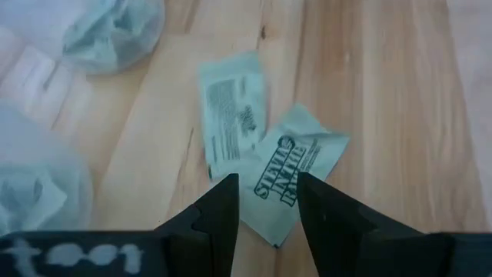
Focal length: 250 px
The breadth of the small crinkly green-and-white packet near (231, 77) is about 34 mm.
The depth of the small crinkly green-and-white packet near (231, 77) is 141 mm.
